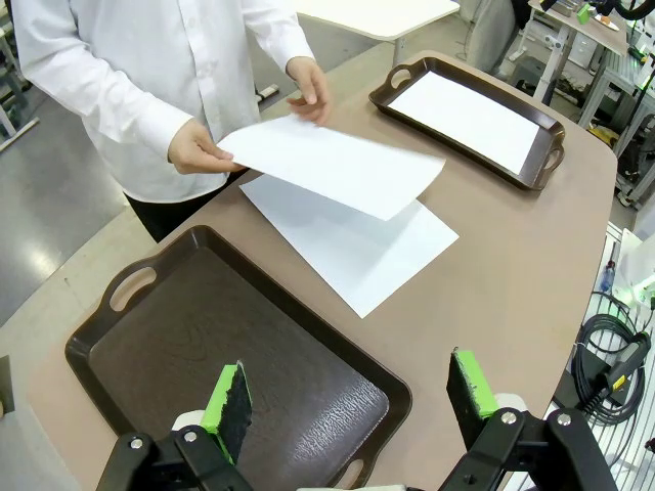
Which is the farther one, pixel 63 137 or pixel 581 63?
pixel 581 63

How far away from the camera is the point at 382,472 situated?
0.378 meters

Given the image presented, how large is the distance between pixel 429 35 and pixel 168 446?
325.9 centimetres

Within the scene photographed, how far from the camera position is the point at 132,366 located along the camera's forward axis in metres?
0.424

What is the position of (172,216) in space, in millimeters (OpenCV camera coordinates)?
(-342, -76, 766)

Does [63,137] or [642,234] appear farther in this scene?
[63,137]

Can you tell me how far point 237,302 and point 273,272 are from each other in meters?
0.066

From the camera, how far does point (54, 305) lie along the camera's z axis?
4.269ft

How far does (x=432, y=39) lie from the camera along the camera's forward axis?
102.05 inches

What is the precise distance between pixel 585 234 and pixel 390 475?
549 millimetres

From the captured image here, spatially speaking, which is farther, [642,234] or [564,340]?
[642,234]

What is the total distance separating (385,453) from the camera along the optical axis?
1.281 ft

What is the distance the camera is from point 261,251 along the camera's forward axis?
0.531 metres

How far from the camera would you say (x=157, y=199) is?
26.74 inches

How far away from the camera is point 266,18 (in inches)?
21.37

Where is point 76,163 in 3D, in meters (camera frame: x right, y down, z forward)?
(-1.452, -0.506, 1.753)

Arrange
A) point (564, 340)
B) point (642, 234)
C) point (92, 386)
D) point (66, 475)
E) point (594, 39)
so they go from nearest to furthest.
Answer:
point (92, 386), point (564, 340), point (66, 475), point (594, 39), point (642, 234)

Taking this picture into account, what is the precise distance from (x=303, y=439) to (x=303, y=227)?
0.303m

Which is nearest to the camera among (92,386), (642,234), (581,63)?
(92,386)

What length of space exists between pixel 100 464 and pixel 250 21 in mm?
724

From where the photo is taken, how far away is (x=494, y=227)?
1.885 feet

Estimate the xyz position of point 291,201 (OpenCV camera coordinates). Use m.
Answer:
(-0.058, -0.079, 0.582)

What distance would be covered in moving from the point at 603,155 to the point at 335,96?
1.641 m
